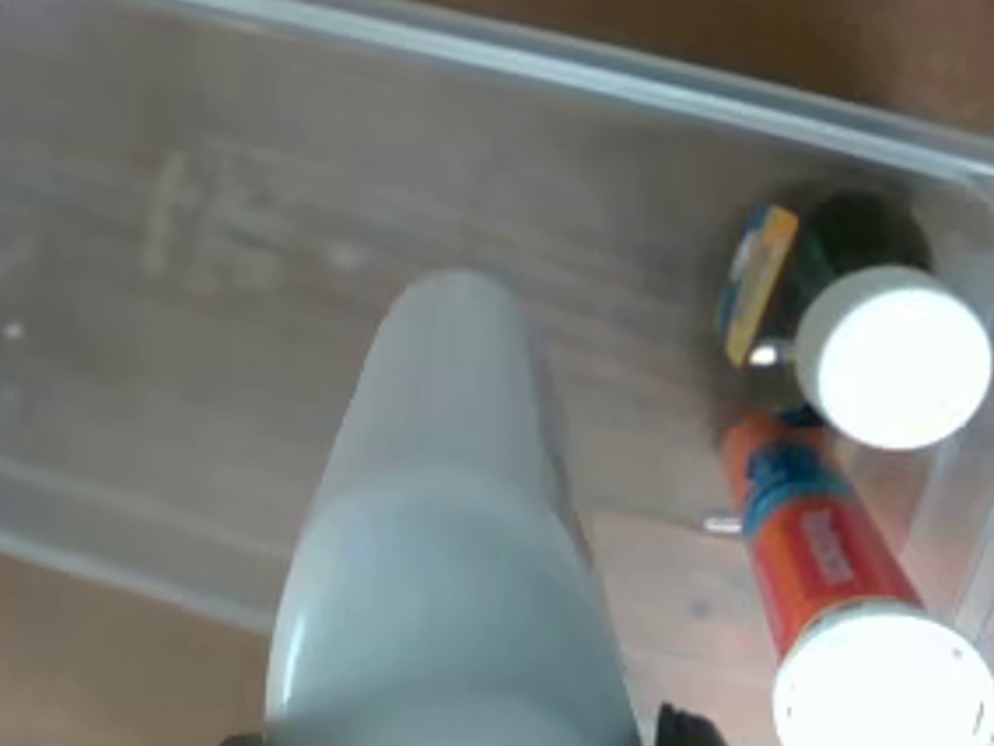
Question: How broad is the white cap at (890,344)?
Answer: To fit around the white cap at (890,344), the fingers should spread 3.2 centimetres.

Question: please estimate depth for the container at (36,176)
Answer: Measured from the camera, the container at (36,176) is 34.1 centimetres away.

